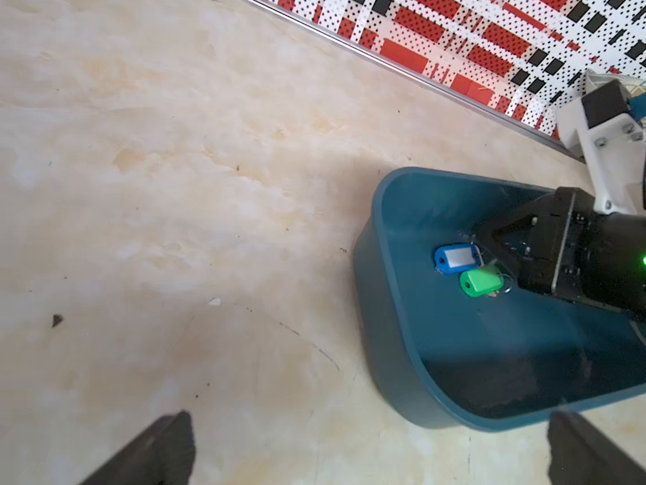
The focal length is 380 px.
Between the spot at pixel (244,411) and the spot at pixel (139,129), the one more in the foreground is the spot at pixel (244,411).
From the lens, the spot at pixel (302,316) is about 26.1 centimetres away.
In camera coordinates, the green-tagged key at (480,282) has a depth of 31.8 centimetres.
